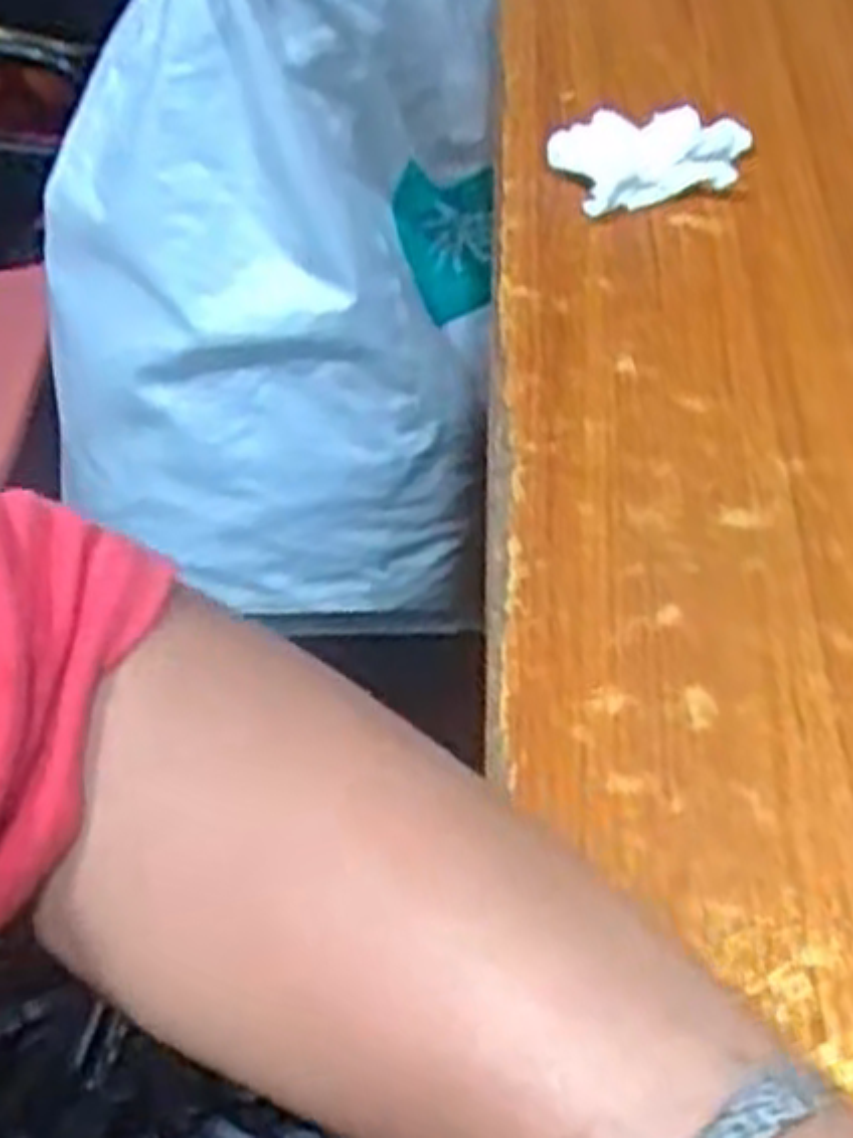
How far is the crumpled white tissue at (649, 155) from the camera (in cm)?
57.1
